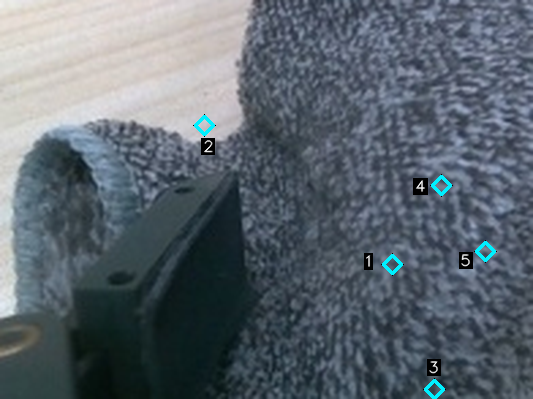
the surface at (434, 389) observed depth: 6.7 cm
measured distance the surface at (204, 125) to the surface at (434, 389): 9.9 cm
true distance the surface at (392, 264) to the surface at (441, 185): 1.1 cm
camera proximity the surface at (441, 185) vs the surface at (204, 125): The surface at (441, 185)
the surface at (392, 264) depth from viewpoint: 7.0 cm
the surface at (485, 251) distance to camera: 6.8 cm
